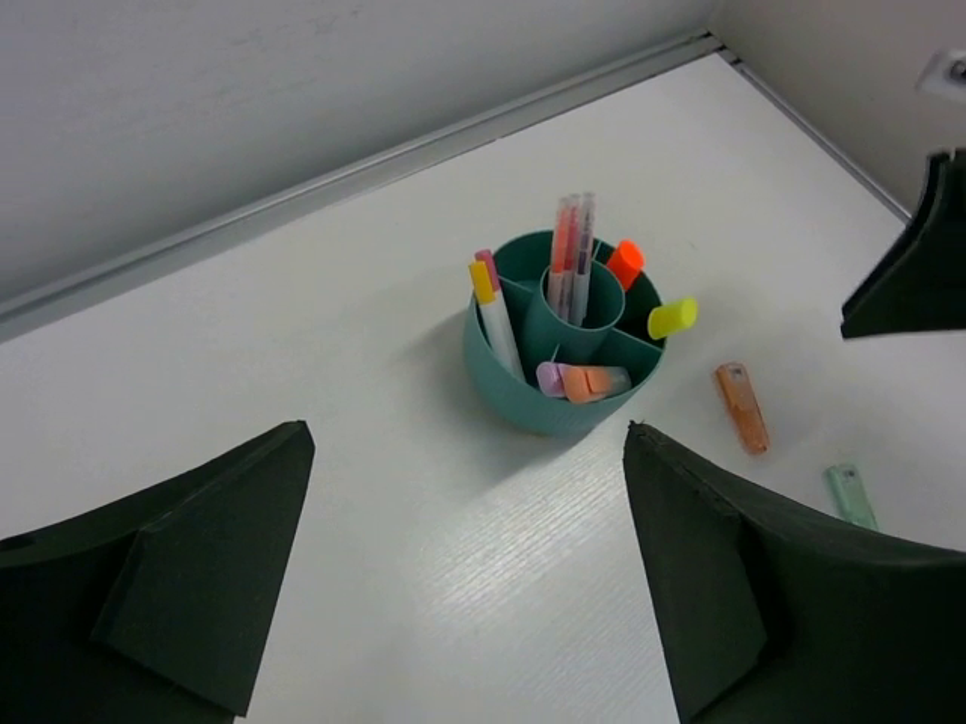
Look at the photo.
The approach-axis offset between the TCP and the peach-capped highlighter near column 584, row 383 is fourteen centimetres.
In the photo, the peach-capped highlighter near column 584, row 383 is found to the right of the gripper.
